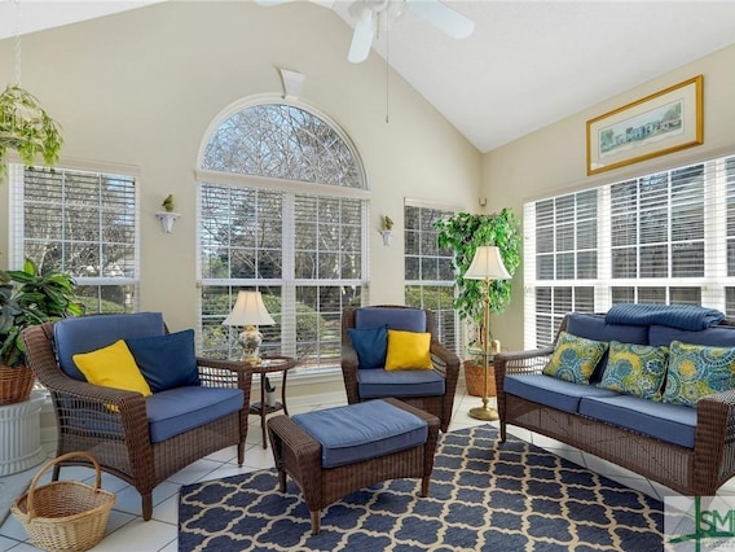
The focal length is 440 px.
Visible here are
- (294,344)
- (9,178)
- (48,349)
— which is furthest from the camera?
(294,344)

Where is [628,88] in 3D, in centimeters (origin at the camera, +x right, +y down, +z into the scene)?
(226, -162, 373)

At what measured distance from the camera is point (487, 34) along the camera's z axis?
390 centimetres

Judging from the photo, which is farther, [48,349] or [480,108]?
[480,108]

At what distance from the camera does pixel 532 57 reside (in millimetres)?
3925

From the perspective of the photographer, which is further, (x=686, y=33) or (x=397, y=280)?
(x=397, y=280)

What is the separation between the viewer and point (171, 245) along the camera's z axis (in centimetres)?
388

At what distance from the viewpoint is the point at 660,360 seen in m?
2.76

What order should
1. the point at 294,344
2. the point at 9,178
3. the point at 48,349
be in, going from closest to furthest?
the point at 48,349 → the point at 9,178 → the point at 294,344

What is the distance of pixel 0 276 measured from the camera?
120 inches

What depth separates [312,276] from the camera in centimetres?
457

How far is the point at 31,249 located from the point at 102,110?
1216mm

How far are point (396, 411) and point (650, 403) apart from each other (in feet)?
5.00

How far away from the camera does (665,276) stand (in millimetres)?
3493

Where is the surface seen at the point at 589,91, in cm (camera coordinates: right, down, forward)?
(203, -168, 395)

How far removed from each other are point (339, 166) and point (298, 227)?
2.68 feet

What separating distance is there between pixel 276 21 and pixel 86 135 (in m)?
2.05

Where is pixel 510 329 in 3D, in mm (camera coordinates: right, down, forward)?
(1663, 622, 5057)

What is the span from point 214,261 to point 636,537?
12.0 ft

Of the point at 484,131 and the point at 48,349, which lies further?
the point at 484,131

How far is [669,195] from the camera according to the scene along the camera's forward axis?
11.4 feet

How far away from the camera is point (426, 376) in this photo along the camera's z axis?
11.7 ft

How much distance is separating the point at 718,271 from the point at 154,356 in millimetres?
4029
